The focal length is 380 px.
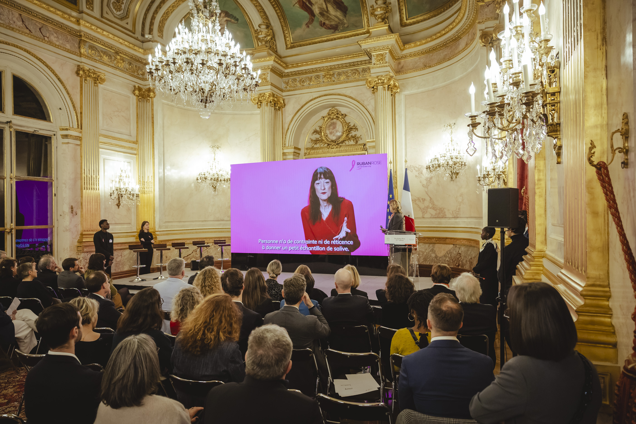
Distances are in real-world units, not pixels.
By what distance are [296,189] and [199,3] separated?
4.20 m

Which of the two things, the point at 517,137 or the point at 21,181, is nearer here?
the point at 517,137

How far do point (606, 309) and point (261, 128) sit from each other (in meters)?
9.65

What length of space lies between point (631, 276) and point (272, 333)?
1483mm

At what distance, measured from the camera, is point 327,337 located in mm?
2902

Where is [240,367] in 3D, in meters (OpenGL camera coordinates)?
(-0.42, -0.84, -2.05)

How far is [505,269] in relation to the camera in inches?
176

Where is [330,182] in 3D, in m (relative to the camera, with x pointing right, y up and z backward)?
(0.29, 0.67, -8.66)

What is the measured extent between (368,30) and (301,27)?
2134 mm

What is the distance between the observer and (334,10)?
9.74 metres

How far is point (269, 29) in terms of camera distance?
1034 cm

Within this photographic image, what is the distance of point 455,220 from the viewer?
8.77m

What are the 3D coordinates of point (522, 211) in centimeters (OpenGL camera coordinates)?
(252, 1, -466)

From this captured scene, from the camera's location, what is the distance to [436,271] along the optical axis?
3.44m

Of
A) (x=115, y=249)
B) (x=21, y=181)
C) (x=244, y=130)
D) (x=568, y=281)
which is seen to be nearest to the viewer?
(x=568, y=281)

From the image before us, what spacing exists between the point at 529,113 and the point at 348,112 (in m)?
8.26

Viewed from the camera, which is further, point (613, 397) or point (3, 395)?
point (3, 395)

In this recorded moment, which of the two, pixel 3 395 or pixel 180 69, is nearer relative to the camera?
pixel 3 395

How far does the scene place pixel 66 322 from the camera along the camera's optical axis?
181 centimetres

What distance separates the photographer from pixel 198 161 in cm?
1104

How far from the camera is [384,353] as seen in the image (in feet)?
9.42

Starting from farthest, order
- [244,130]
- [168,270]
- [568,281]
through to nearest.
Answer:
[244,130], [168,270], [568,281]

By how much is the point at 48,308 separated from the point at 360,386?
1.79 m
